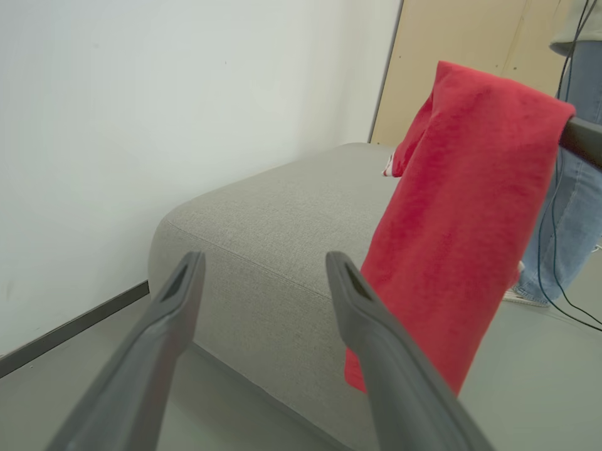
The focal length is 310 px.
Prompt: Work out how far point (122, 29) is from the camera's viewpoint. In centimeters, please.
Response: About 58.7 centimeters from the camera.

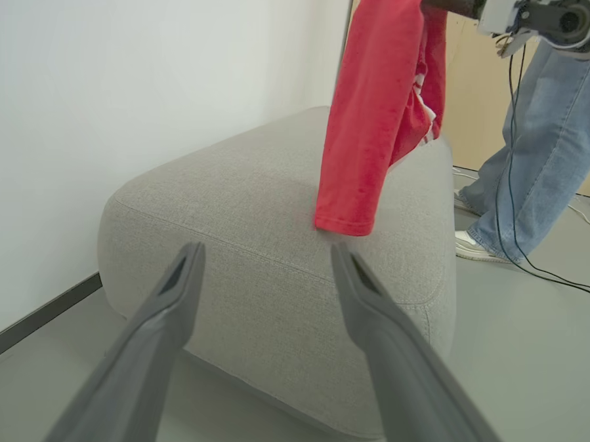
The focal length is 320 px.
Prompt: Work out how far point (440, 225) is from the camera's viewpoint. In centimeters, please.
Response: About 52.6 centimeters from the camera.

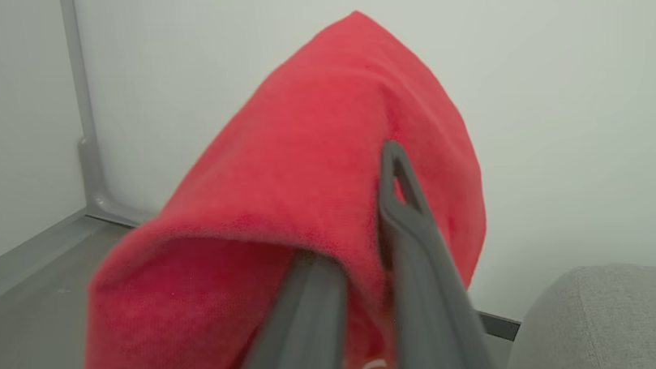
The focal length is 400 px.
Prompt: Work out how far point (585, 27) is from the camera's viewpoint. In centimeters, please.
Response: About 54.0 centimeters from the camera.

